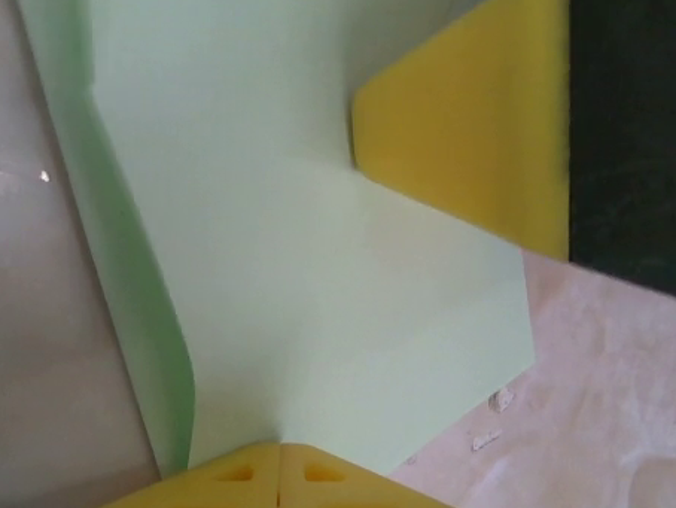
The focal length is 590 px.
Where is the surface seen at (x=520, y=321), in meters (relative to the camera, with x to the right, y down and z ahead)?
(0.042, 0.016, 0.141)

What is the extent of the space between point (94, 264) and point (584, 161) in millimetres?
59

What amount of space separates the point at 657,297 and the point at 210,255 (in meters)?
0.163

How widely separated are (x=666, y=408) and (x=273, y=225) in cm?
17.6

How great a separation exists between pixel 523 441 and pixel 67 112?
0.127 metres

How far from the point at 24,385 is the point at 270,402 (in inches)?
1.51

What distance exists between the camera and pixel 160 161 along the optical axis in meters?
0.078

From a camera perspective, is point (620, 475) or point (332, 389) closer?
point (332, 389)

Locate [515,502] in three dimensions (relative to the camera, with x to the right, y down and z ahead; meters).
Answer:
(0.043, 0.061, 0.147)

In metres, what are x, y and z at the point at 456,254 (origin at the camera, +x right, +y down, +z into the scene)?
(0.024, 0.000, 0.123)

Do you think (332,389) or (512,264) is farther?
(512,264)

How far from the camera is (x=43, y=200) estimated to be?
0.222 feet

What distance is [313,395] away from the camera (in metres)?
0.099

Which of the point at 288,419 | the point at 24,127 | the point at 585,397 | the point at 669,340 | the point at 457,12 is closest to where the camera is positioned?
the point at 24,127

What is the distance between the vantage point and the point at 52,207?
2.70 inches

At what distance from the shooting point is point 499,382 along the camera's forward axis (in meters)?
0.137

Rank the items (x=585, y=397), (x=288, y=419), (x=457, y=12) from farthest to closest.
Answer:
(x=585, y=397) > (x=457, y=12) > (x=288, y=419)

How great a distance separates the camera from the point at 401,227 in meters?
0.111

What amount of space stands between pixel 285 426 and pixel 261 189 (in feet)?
0.127

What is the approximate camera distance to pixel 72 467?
0.237ft

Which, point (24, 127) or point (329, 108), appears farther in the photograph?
point (329, 108)

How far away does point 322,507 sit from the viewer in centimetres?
7.1

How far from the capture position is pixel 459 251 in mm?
123
